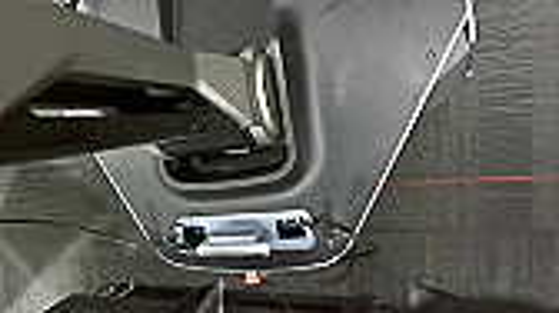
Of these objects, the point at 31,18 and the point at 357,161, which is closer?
the point at 31,18

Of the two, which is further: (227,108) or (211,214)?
(211,214)

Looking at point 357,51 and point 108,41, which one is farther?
point 357,51

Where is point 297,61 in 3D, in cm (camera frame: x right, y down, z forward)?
(3.6, -13.3, 39.5)

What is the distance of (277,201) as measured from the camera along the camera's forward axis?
41.3 centimetres

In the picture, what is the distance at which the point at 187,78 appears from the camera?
242 millimetres

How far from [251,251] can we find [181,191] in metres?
0.15

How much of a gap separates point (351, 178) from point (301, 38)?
0.20 m

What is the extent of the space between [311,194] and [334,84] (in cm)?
15.0

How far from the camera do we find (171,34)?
48.3cm

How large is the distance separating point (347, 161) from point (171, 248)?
12.40 inches

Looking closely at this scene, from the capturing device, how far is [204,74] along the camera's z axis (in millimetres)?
262

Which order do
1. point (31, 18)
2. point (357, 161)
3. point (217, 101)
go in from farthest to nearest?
point (357, 161)
point (217, 101)
point (31, 18)

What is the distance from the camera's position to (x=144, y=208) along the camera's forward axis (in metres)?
0.49

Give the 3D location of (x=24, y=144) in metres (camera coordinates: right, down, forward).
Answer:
(-0.116, -0.007, 0.136)

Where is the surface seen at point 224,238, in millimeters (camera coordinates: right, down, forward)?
(-68, 114, 420)

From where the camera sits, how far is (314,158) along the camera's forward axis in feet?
1.30

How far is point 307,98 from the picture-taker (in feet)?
1.29

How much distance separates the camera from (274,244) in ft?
1.36

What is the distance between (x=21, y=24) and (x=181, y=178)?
1.102ft

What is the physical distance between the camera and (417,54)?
1.146ft

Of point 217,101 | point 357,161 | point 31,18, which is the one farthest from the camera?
point 357,161

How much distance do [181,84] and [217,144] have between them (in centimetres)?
13.7
